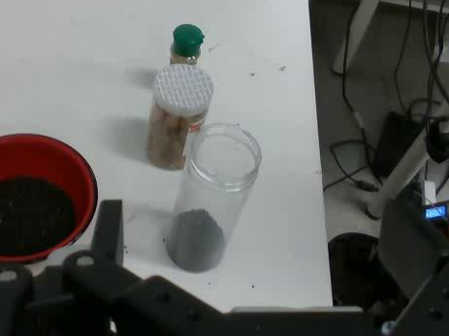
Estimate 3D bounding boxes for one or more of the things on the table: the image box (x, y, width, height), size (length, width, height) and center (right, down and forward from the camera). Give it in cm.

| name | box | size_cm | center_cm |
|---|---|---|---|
| clear plastic jar | [166, 124, 95, 148] | [6.3, 6.0, 17.6] | [-1.7, 4.0, 57.5] |

